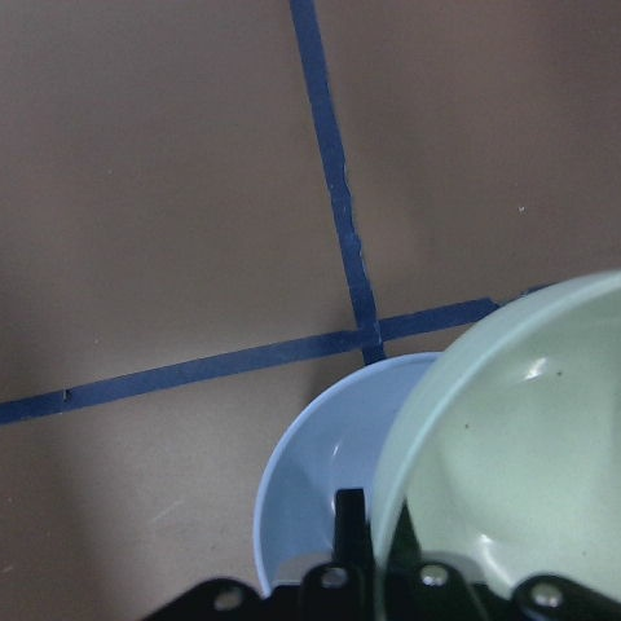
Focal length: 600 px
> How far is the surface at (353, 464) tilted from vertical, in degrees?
76°
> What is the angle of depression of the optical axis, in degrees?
82°
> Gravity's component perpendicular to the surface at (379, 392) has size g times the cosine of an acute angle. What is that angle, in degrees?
45°
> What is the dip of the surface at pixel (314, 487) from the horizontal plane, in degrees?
54°
